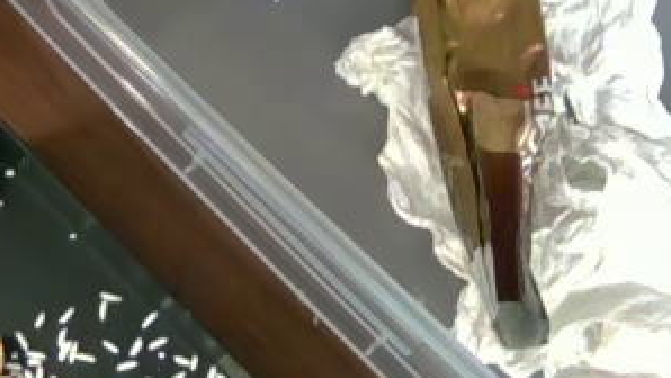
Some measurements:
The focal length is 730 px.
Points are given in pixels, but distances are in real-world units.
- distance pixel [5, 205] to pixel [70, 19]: 7.1 centimetres
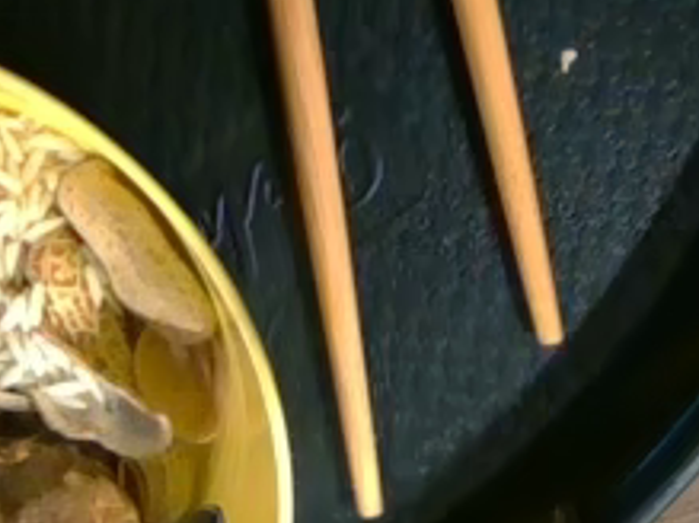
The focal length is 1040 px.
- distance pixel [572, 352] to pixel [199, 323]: 6.4 centimetres
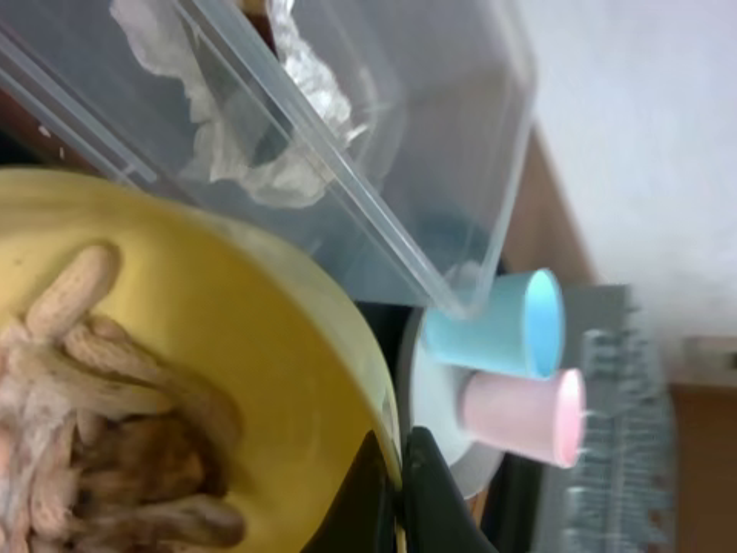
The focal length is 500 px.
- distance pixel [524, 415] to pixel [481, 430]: 4.5 centimetres
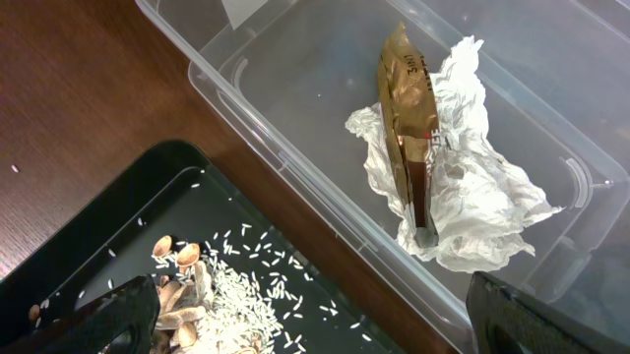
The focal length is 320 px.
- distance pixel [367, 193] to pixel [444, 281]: 8.5 centimetres
